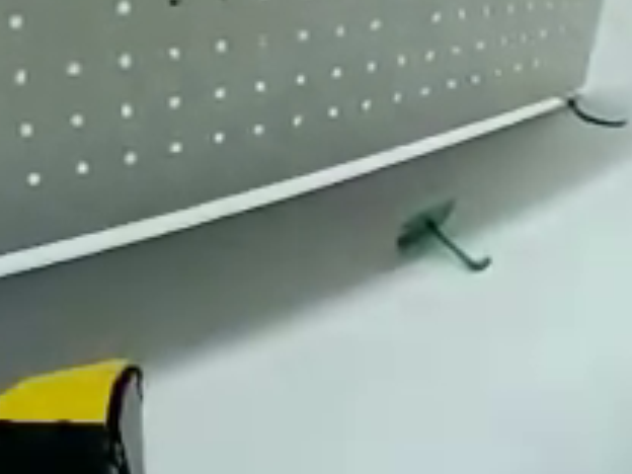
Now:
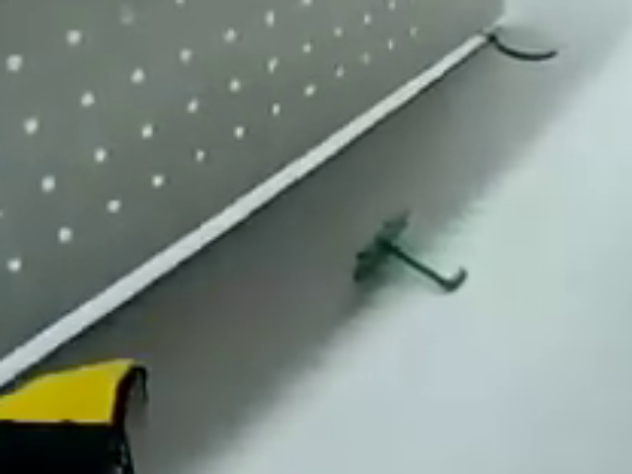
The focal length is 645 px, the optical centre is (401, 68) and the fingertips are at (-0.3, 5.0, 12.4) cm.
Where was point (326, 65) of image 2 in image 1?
[415, 80]
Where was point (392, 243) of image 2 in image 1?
[435, 223]
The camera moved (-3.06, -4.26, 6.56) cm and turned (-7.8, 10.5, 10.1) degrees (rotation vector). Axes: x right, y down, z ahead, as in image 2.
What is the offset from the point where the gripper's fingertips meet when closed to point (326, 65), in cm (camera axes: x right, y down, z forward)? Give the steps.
Match in image 1: (415, 80)
Lens distortion: small
Without the rotation = (415, 80) rotated by (7.8, -10.5, -10.1) degrees = (290, 0)
Disparity in y = 0 - 65 = -65 px
Pixels from centre = 0 - 68 = -68 px
Depth = (focal length * move down - pixels from centre * move ahead) / disparity = (645 * (-4.26) - (-68) * 6.56) / (-65) = (-2747.7 - (-446.08)) / (-65) = -2301.62 / (-65) = 35.4 cm
Right of the camera = (x - centre x) * depth / focal length = (326 - 401) * 35.4 / 645 = -4.1 cm
Down from the camera = (y - centre y) * depth / focal length = (65 - 68) * 35.4 / 645 = -0.2 cm
Offset = (right, down, depth) - fingertips = (-4.1, -0.2, 35.4) - (-0.3, 5.0, 12.4) = (-3.8, -5.2, 23.0) cm
Between the fingers? no
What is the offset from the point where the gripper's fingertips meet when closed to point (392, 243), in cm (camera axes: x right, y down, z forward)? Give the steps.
Match in image 1: (435, 223)
Lens distortion: small
Without the rotation = (435, 223) rotated by (7.8, -10.5, -10.1) degrees = (336, 135)
Disparity in y = 135 - 243 = -108 px
Pixels from centre = 135 - 68 = 67 px
Depth = (focal length * move down - pixels from centre * move ahead) / disparity = (645 * (-4.26) - 67 * 6.56) / (-108) = (-2747.7 - 439.52) / (-108) = -3187.22 / (-108) = 29.5 cm
Right of the camera ≈ -0.4 cm
Down from the camera ≈ 8.2 cm
Offset = (right, down, depth) - fingertips = (-0.4, 8.2, 29.5) - (-0.3, 5.0, 12.4) = (-0.1, 3.2, 17.1) cm
Between the fingers? no
